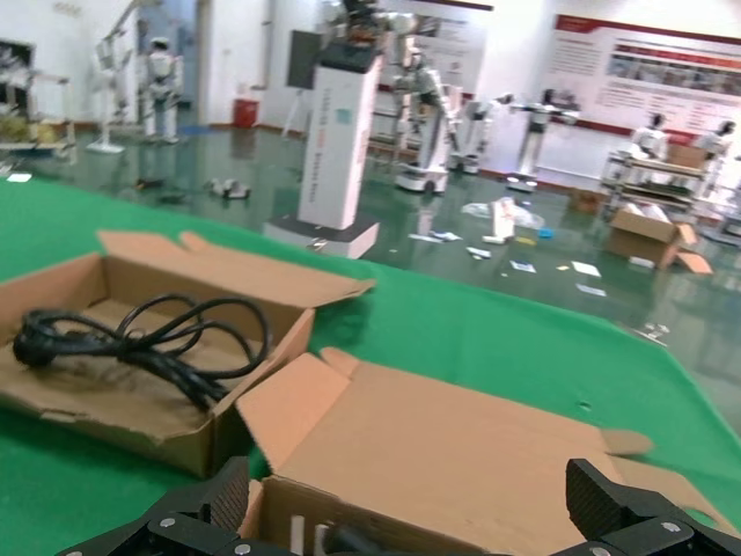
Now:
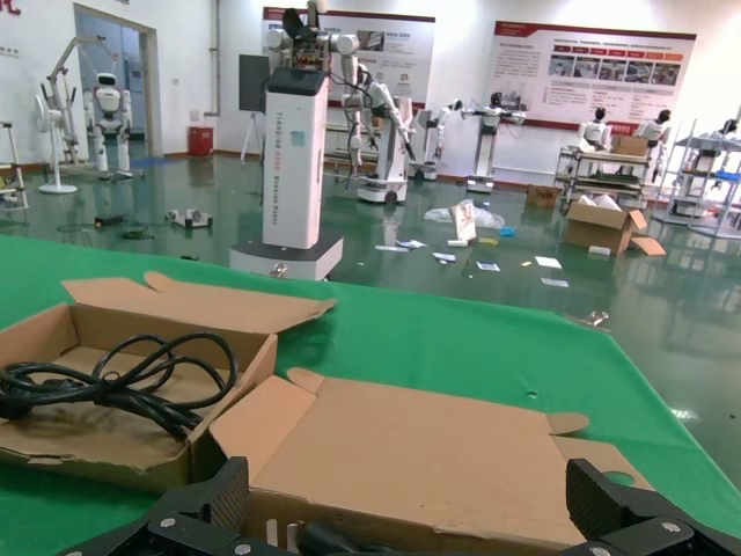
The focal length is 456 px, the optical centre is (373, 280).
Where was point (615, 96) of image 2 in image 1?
[676, 103]
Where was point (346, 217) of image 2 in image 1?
[383, 202]
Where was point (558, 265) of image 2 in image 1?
[596, 273]
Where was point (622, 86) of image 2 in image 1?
[684, 93]
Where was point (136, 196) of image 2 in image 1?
[178, 162]
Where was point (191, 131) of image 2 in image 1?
[237, 103]
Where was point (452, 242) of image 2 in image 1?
[487, 238]
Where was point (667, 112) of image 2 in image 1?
[730, 125]
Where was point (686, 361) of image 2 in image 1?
[724, 388]
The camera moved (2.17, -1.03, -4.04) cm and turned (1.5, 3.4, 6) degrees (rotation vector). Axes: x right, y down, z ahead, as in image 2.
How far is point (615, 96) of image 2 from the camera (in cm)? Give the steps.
Same point in image 1: (676, 103)
Lens distortion: small
Corrected for the turn = (676, 103) rotated by (-1.5, -3.4, -6) degrees = (617, 95)
Parallax in x = 617 - 615 = 2 px, too small to triangulate
Depth ≈ 617.6 cm
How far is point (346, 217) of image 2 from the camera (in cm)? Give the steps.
Same point in image 1: (383, 202)
Lens distortion: small
Corrected for the turn = (383, 202) rotated by (-1.5, -3.4, -6) degrees = (348, 215)
Parallax in x = 348 - 346 = 2 px, too small to triangulate
Depth ≈ 474.9 cm
